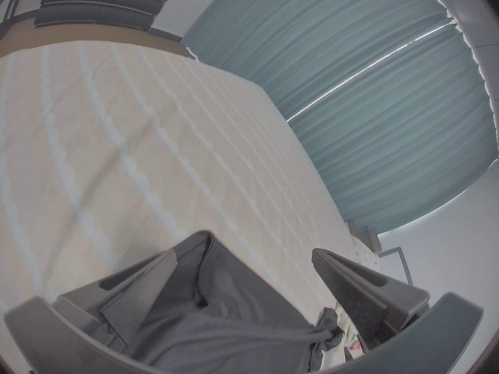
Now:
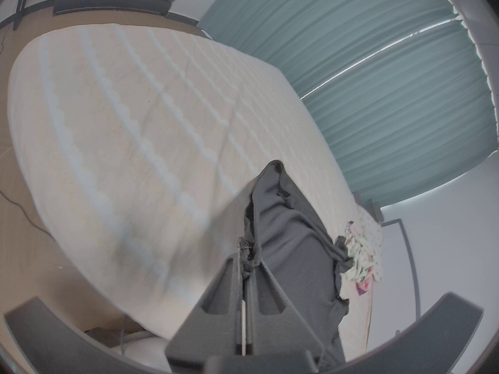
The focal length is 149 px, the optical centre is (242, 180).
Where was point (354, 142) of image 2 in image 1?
[349, 165]
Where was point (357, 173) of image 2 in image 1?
[351, 200]
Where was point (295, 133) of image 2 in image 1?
[268, 170]
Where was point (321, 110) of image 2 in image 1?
[311, 131]
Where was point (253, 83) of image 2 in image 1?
[203, 100]
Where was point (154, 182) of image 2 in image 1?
out of view
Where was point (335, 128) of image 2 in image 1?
[326, 151]
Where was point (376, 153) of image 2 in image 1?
[372, 177]
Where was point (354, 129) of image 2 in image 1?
[348, 151]
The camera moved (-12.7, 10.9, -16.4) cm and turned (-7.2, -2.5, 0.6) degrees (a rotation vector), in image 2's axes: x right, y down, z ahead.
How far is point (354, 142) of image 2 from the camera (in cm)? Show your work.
Match in image 1: (349, 165)
Lens distortion: too large to triangulate
Depth ~ 134.5 cm
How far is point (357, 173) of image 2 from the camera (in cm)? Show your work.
Match in image 1: (351, 200)
Lens distortion: too large to triangulate
Depth ~ 150.2 cm
